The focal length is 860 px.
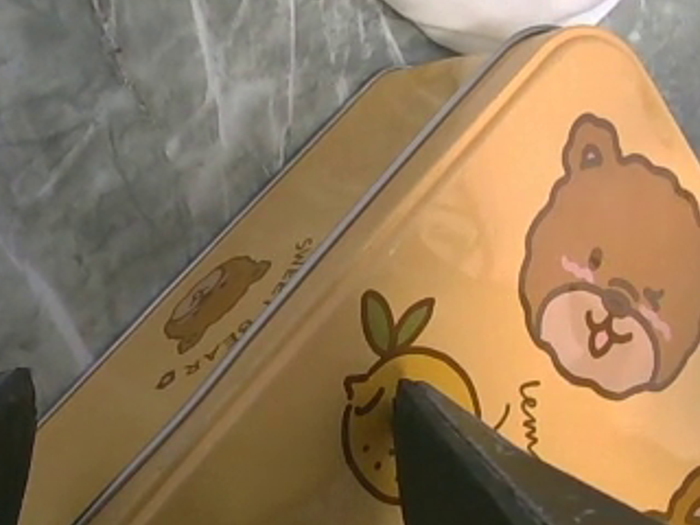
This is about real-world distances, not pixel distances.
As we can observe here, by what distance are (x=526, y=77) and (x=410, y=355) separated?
0.180 feet

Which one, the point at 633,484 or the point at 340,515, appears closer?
the point at 340,515

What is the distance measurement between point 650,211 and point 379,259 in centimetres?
6.7

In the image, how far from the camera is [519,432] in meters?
0.167

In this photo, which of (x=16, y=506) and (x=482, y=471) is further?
(x=16, y=506)

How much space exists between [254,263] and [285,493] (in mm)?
52

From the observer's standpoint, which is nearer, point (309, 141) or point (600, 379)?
point (600, 379)

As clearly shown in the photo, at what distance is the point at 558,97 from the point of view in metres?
0.165

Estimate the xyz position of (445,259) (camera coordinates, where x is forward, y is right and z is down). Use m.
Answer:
(0.154, 0.016, 0.000)

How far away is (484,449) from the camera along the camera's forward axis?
10.8cm

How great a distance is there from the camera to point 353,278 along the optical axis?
0.144 m

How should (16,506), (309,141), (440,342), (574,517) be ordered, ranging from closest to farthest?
(574,517)
(16,506)
(440,342)
(309,141)

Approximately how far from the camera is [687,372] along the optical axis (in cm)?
19.4

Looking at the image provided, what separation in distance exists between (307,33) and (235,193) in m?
0.043

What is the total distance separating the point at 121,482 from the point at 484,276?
73mm

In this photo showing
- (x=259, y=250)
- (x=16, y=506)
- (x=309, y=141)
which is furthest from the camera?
(x=309, y=141)

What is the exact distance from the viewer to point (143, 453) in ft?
0.439

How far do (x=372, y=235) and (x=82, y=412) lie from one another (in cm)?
7.2

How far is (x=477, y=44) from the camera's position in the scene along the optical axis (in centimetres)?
22.6

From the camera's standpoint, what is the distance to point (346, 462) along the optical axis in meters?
0.145

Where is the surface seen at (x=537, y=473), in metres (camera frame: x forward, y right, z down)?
(0.102, 0.021, 0.025)

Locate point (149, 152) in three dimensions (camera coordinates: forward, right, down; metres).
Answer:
(0.187, -0.044, -0.024)

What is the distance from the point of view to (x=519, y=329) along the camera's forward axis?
0.165m
